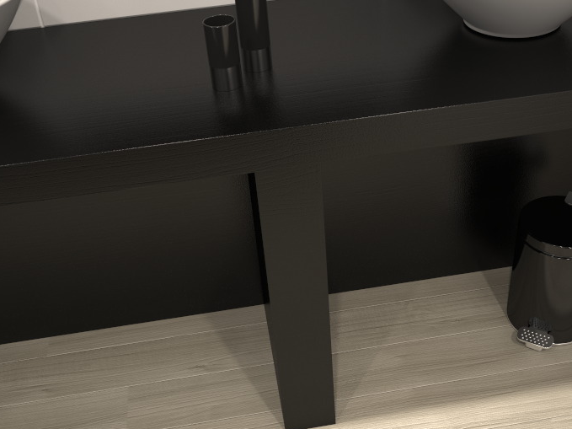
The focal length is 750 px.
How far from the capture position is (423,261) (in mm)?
2208

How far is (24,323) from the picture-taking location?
7.00 ft

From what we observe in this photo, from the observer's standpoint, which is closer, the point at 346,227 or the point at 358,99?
the point at 358,99

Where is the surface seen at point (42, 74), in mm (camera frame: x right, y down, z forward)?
(-522, -300, 1611)

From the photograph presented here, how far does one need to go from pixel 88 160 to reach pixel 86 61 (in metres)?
0.42

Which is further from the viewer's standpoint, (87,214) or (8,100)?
(87,214)

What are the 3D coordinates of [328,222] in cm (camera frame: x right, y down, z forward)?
(12, 2, 208)

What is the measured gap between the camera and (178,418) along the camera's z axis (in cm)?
190

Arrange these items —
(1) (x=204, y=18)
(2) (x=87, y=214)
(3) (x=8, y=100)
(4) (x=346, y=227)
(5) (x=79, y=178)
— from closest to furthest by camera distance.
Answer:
(5) (x=79, y=178)
(3) (x=8, y=100)
(1) (x=204, y=18)
(2) (x=87, y=214)
(4) (x=346, y=227)

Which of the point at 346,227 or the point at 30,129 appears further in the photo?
the point at 346,227

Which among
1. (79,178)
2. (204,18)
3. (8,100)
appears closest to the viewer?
(79,178)

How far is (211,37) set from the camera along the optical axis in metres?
1.42

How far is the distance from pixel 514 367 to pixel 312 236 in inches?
31.1

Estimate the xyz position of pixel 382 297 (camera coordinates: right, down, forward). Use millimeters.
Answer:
(286, 246, 2200)

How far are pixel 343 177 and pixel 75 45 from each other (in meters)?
0.75

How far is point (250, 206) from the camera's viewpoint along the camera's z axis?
2008mm

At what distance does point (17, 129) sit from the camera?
1.42 meters

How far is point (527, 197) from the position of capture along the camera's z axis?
2122 mm

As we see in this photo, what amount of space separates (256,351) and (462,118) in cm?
97

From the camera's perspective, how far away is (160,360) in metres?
2.07

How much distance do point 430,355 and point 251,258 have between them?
558 millimetres

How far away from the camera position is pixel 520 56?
4.96 ft

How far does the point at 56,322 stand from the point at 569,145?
1523mm
